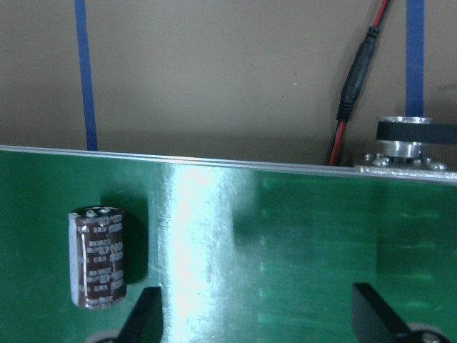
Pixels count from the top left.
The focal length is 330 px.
lateral move to align with the capacitor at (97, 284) ... Left 89 mm
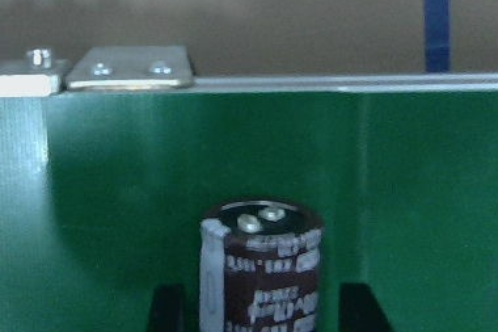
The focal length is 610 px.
lateral move to align with the capacitor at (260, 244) ... Left 2 mm
